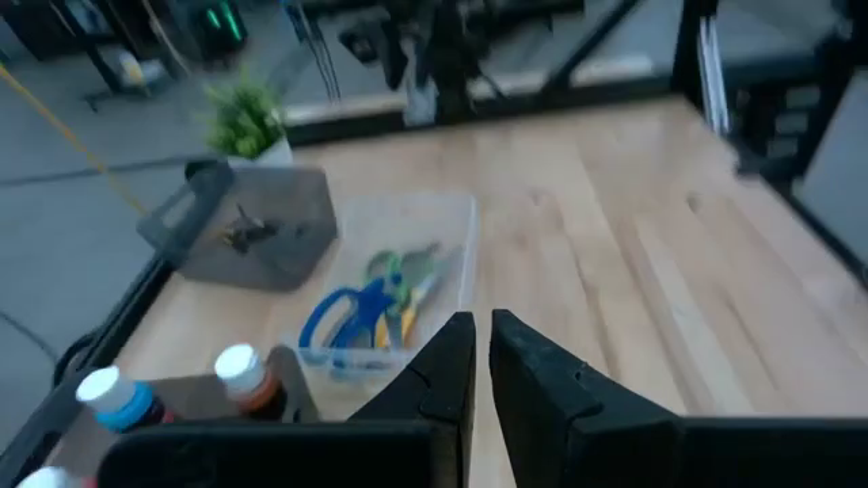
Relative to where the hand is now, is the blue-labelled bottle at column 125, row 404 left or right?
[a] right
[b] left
b
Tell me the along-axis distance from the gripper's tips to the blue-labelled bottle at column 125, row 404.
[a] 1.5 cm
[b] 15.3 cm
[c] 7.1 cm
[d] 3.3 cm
b
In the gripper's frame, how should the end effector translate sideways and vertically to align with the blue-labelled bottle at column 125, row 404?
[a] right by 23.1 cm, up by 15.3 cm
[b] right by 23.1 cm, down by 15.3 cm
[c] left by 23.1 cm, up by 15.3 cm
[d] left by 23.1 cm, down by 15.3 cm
d
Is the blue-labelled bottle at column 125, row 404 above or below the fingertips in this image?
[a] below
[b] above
a
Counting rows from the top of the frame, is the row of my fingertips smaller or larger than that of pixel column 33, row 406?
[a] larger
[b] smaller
b
